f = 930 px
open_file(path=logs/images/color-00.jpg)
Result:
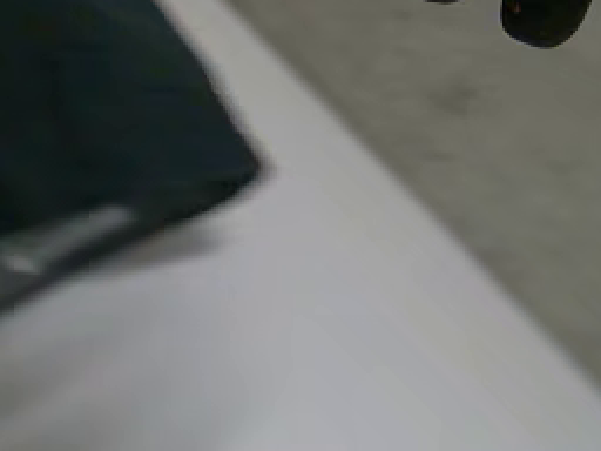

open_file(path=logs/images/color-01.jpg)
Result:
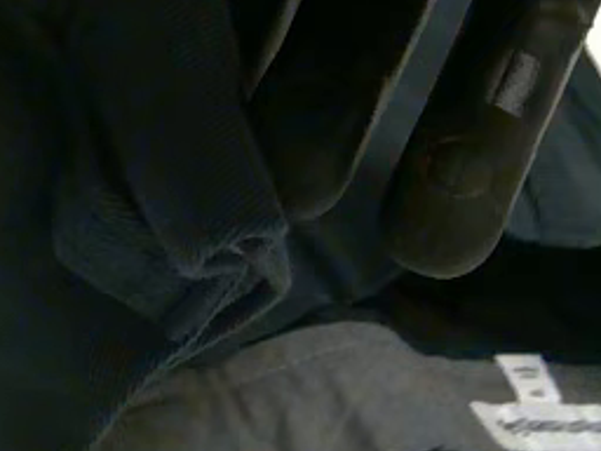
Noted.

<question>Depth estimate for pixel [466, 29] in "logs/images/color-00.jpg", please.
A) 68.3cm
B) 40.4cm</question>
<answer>A</answer>
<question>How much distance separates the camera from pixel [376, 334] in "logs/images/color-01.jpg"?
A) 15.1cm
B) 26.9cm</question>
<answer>B</answer>
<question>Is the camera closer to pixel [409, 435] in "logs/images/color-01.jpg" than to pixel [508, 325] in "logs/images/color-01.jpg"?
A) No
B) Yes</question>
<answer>B</answer>
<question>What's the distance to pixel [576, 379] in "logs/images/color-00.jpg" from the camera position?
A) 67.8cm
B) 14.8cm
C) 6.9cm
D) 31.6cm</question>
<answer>A</answer>
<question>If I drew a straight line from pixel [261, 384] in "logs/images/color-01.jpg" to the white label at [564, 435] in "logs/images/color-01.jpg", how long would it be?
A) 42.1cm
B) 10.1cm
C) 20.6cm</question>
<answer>B</answer>
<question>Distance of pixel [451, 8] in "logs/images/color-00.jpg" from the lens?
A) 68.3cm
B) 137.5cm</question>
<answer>A</answer>
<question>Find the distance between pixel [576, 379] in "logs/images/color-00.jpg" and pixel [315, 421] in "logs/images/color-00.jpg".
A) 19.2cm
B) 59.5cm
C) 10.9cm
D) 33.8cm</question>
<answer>D</answer>
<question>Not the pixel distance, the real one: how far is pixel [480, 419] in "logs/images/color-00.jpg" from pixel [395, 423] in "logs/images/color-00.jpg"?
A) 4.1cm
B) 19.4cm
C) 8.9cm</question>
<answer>C</answer>
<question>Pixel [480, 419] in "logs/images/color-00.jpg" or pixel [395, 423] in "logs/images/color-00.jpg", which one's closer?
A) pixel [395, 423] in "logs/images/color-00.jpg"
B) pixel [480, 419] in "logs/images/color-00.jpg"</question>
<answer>A</answer>
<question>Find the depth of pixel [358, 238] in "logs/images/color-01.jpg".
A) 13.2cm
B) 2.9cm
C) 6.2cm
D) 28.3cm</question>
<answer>D</answer>
